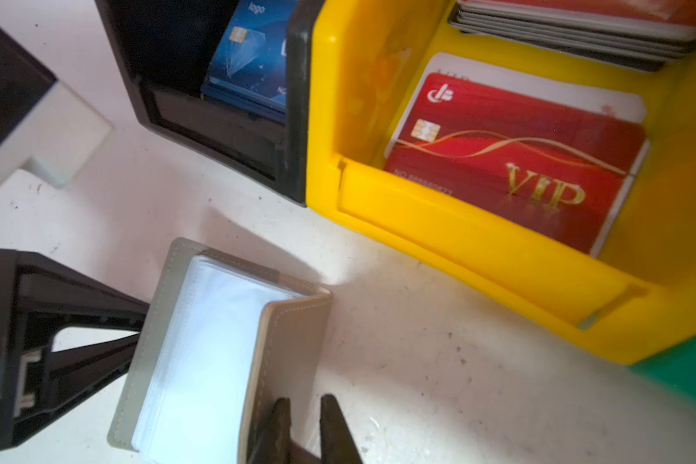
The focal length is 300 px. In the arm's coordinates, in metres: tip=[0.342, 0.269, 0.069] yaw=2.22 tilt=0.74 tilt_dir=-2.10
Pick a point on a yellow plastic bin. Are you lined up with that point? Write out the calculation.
Yellow plastic bin: at (628, 303)
Spot straight below the gripper: (340, 377)
Error right in the picture ≈ 0.091 m
Error up in the picture ≈ 0.031 m
Picture right, in the arm's axes = (cos(yaw), sin(yaw)) = (cos(2.22), sin(2.22)) = (-0.605, 0.797)
Picture up, in the arm's axes = (-sin(yaw), cos(yaw)) = (-0.797, -0.605)
Move = error right × picture right + error up × picture up = 0.091 × (-0.605, 0.797) + 0.031 × (-0.797, -0.605) = (-0.080, 0.054) m
New position = tip + move = (0.342, 0.269) + (-0.080, 0.054) = (0.262, 0.323) m
Distance to move = √((-0.080)² + 0.054²) = 0.097 m
Lined up (within 0.02 m)? 0.097 ≥ 0.02, so no
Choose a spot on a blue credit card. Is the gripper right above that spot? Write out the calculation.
Blue credit card: at (250, 56)
Spot straight below the gripper: (340, 377)
Error right in the picture ≈ -0.043 m
Error up in the picture ≈ 0.165 m
Picture right, in the arm's axes = (cos(yaw), sin(yaw)) = (cos(2.22), sin(2.22)) = (-0.605, 0.797)
Picture up, in the arm's axes = (-sin(yaw), cos(yaw)) = (-0.797, -0.605)
Move = error right × picture right + error up × picture up = -0.043 × (-0.605, 0.797) + 0.165 × (-0.797, -0.605) = (-0.105, -0.134) m
New position = tip + move = (0.342, 0.269) + (-0.105, -0.134) = (0.237, 0.135) m
Distance to move = √((-0.105)² + (-0.134)²) = 0.170 m
Lined up (within 0.02 m)? 0.170 ≥ 0.02, so no
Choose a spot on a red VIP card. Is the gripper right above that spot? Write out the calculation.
Red VIP card: at (538, 160)
Spot straight below the gripper: (340, 377)
Error right in the picture ≈ 0.089 m
Error up in the picture ≈ 0.086 m
Picture right, in the arm's axes = (cos(yaw), sin(yaw)) = (cos(2.22), sin(2.22)) = (-0.605, 0.797)
Picture up, in the arm's axes = (-sin(yaw), cos(yaw)) = (-0.797, -0.605)
Move = error right × picture right + error up × picture up = 0.089 × (-0.605, 0.797) + 0.086 × (-0.797, -0.605) = (-0.122, 0.019) m
New position = tip + move = (0.342, 0.269) + (-0.122, 0.019) = (0.220, 0.288) m
Distance to move = √((-0.122)² + 0.019²) = 0.123 m
Lined up (within 0.02 m)? 0.123 ≥ 0.02, so no
